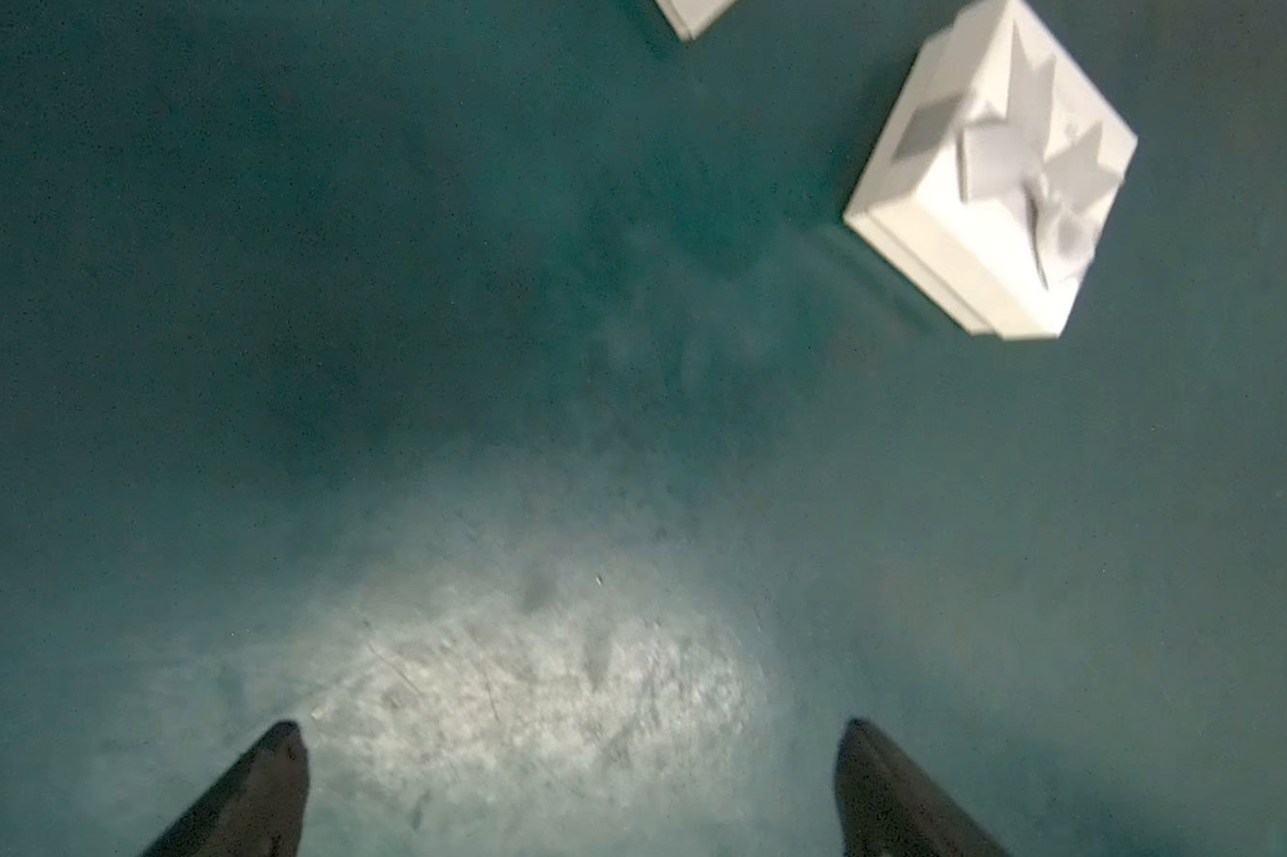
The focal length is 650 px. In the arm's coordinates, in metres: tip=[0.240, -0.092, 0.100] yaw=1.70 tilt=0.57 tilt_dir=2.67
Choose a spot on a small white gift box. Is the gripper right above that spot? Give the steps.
Small white gift box: at (995, 170)
Going straight down, the gripper lands at: (459, 592)
Gap right in the picture ≈ 0.162 m
Gap up in the picture ≈ 0.117 m
Picture right, in the arm's axes = (cos(yaw), sin(yaw)) = (cos(1.70), sin(1.70)) = (-0.129, 0.992)
Picture up, in the arm's axes = (-sin(yaw), cos(yaw)) = (-0.992, -0.129)
Move = gap right · picture right + gap up · picture up = 0.162 · (-0.129, 0.992) + 0.117 · (-0.992, -0.129) = (-0.137, 0.146) m
Goal = tip + move = (0.240, -0.092) + (-0.137, 0.146) = (0.103, 0.054) m
Length of the move = √((-0.137)² + 0.146²) = 0.200 m
Lined up (within 0.02 m)? 0.200 ≥ 0.02, so no
